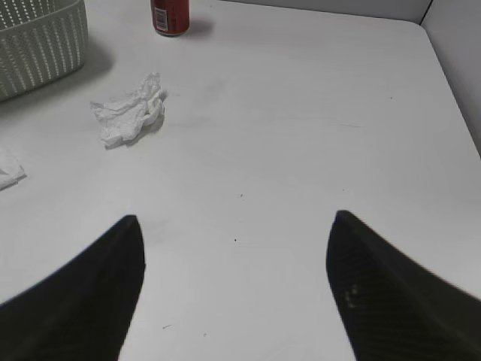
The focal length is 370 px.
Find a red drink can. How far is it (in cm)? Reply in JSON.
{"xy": [170, 15], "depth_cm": 54.6}
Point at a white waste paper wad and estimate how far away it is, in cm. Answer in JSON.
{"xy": [122, 116], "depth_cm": 44.2}
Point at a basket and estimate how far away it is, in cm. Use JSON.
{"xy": [43, 35], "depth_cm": 43.0}
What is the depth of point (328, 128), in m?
0.467
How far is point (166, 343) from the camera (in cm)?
29.6
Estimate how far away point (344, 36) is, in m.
0.610
